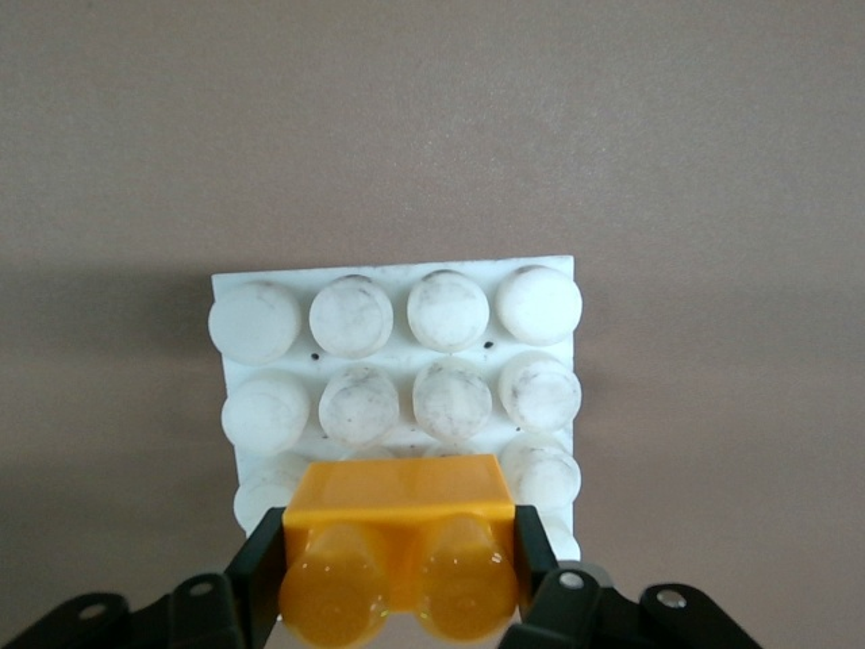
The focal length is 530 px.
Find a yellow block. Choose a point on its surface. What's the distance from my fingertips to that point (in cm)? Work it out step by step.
Where the fingertips would meet: at (403, 528), depth ≈ 16.4 cm
Yellow block: at (385, 534), depth ≈ 13.8 cm
Forward = object depth − fingertip depth = 13.8 − 16.4 = -2.6 cm
Right of the fingertips ≈ -0.3 cm
Down from the fingertips ≈ -0.8 cm
Straight-line distance = √(forward² + right² + down²) = √((-2.6)² + (-0.3)² + (-0.8)²) = 2.7 cm
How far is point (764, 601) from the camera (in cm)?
23.2
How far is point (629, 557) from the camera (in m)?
0.22
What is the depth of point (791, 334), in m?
0.21
